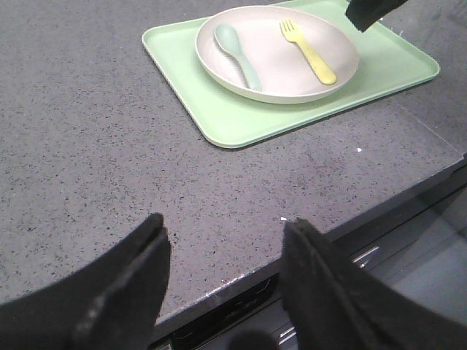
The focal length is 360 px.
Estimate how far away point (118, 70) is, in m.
0.481
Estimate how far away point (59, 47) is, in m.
0.506
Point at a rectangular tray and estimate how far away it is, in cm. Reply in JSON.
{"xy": [232, 120], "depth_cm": 42.7}
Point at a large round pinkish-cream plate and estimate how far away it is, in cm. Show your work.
Location: (289, 82)
Opposite edges: (196, 40), (356, 69)
Apparent size = √((356 - 196)² + (69 - 40)²) = 163 px
Real size ≈ 21.5 cm
Distance = focal length × real size / apparent size = 360 × 21.5 / 163 = 47.5 cm
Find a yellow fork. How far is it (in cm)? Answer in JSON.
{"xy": [292, 34], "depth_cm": 55.5}
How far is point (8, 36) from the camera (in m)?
0.516
